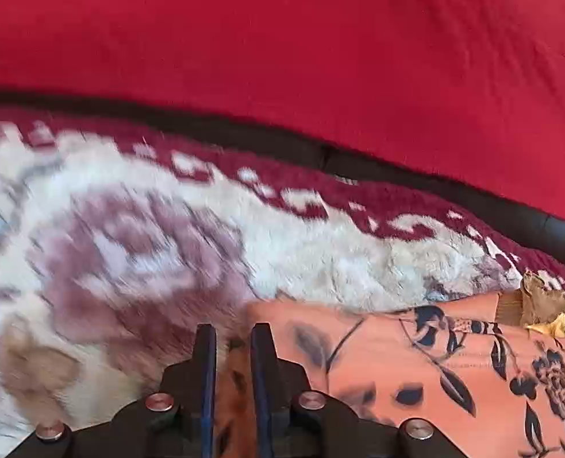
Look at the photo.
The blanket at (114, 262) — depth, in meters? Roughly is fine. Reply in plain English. Looking through the camera, the blanket at (114, 262) is about 0.18 m away.
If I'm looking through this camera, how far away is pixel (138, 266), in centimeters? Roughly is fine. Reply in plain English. The depth of pixel (138, 266) is 19 cm.
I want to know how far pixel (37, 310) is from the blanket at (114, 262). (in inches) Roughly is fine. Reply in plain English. Between pixel (37, 310) and the blanket at (114, 262), the distance is 2 in.
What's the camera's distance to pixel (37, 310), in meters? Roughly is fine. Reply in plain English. The camera sees pixel (37, 310) at a depth of 0.14 m.
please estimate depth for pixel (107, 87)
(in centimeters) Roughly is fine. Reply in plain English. Along the camera's viewing axis, pixel (107, 87) is 31 cm out.
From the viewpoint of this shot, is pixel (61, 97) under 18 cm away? No
